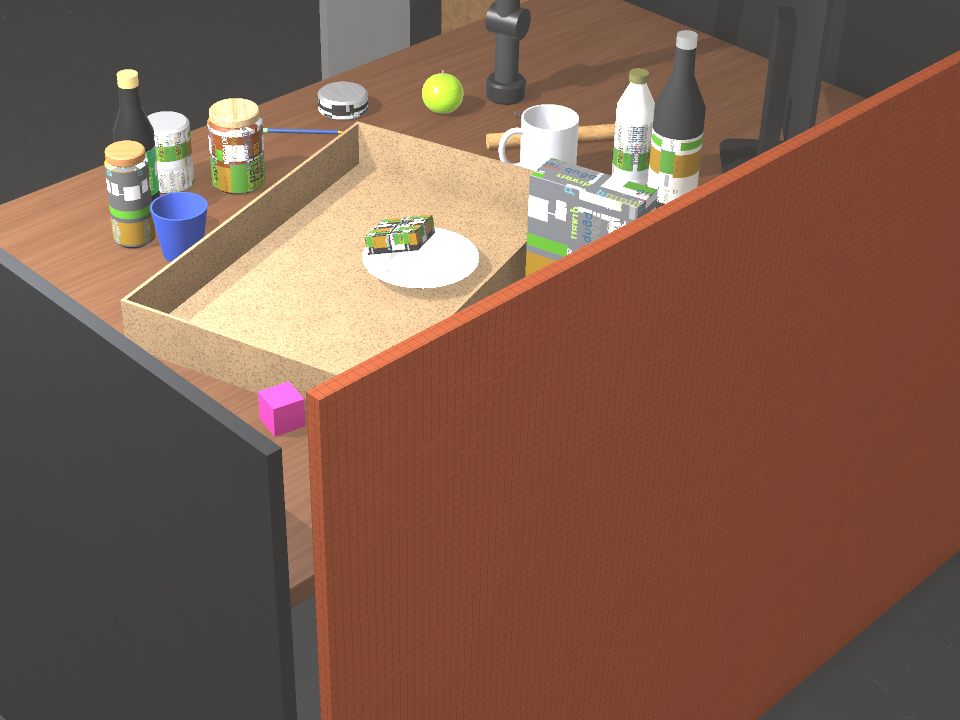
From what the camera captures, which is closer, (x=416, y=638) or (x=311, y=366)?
(x=416, y=638)

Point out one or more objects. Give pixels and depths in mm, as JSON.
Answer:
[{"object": "can", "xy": [342, 101], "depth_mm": 2848}, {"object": "bottle", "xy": [634, 130], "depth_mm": 2641}]

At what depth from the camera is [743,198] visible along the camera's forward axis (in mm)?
2070

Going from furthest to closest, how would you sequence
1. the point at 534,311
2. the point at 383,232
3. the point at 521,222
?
the point at 521,222, the point at 383,232, the point at 534,311

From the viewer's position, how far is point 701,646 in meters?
2.54

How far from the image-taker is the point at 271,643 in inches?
76.87

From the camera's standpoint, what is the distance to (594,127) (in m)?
2.81

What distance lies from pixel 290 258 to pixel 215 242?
12.4 cm

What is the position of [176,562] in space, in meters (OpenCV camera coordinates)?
(-0.366, 0.244, 2.053)

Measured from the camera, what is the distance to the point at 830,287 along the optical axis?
233.9 cm

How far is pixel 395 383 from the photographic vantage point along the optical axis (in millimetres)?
1735

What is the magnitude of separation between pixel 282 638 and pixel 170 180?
950mm

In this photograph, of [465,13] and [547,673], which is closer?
[547,673]

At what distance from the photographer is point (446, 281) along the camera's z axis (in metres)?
2.44

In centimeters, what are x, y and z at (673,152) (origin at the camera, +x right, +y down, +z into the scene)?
(28.8, -30.8, 253.0)

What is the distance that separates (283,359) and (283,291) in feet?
0.89

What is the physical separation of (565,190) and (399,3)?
2560 mm

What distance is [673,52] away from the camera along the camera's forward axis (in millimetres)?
3116
